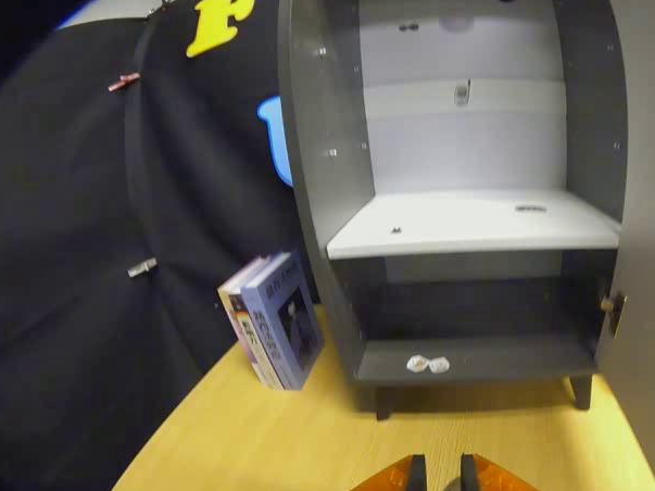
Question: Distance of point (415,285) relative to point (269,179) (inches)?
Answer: 17.9 in

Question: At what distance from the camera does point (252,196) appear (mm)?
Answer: 882 mm

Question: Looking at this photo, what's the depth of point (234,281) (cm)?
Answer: 60.2 cm

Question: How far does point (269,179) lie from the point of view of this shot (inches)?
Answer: 33.6 in

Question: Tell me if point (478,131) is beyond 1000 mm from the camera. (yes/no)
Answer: no

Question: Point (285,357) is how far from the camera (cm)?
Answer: 60.3 cm

